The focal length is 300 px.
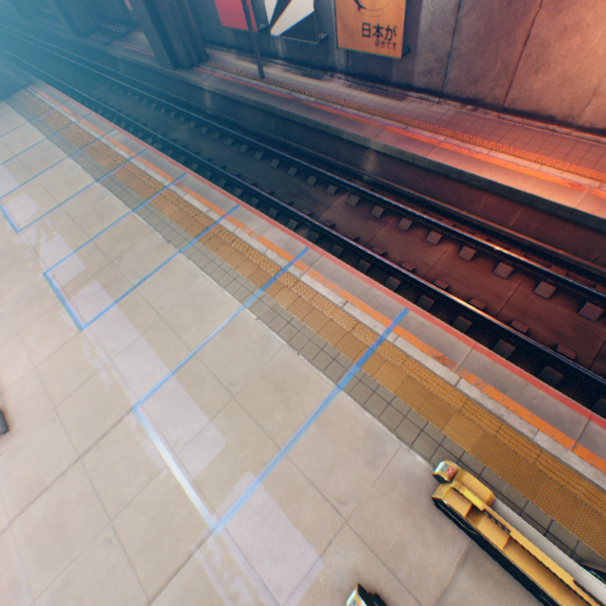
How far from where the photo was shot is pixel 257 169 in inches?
488

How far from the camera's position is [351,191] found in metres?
10.5

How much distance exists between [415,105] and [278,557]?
43.1 ft

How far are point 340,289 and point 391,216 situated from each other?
4062mm

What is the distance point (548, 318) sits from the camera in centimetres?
728

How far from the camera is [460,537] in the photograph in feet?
15.0

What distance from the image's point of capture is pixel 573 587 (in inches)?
125

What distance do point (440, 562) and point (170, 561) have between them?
430 centimetres

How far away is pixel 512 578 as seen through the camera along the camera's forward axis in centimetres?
426

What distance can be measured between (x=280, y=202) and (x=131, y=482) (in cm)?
877

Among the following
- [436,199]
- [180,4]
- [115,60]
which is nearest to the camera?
[436,199]

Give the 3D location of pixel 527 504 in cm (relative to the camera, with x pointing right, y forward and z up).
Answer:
(346, 466, -309)

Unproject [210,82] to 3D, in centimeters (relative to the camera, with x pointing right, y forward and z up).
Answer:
(-443, 1453, 1056)

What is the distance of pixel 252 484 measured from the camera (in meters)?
5.42

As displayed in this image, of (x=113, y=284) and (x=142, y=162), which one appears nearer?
(x=113, y=284)

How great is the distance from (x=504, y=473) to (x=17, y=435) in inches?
384

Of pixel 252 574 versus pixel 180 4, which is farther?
pixel 180 4

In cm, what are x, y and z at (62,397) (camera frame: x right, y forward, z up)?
(-558, 702, -218)

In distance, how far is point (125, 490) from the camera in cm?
574

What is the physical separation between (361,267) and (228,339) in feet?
14.2

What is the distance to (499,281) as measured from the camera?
26.2ft

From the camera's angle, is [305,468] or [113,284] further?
[113,284]

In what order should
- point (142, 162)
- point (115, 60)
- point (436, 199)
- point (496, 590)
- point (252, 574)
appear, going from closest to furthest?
point (496, 590), point (252, 574), point (436, 199), point (142, 162), point (115, 60)
